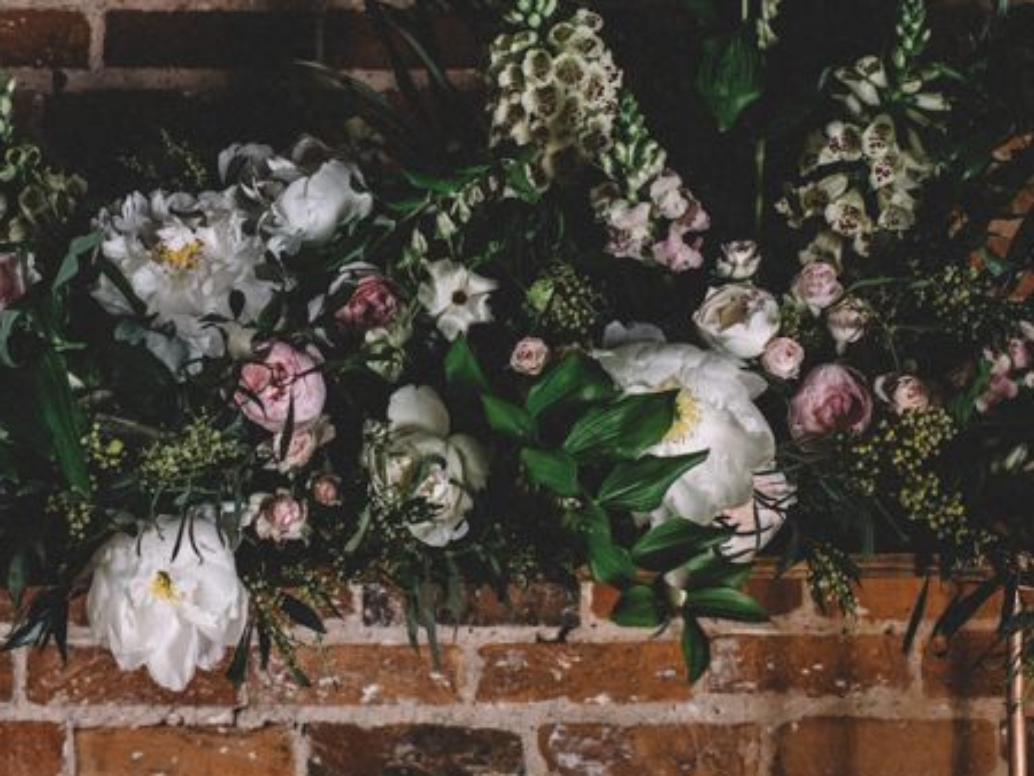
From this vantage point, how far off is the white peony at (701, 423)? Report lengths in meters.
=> ~1.349 meters
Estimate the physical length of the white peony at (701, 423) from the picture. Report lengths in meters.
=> ~0.145 meters
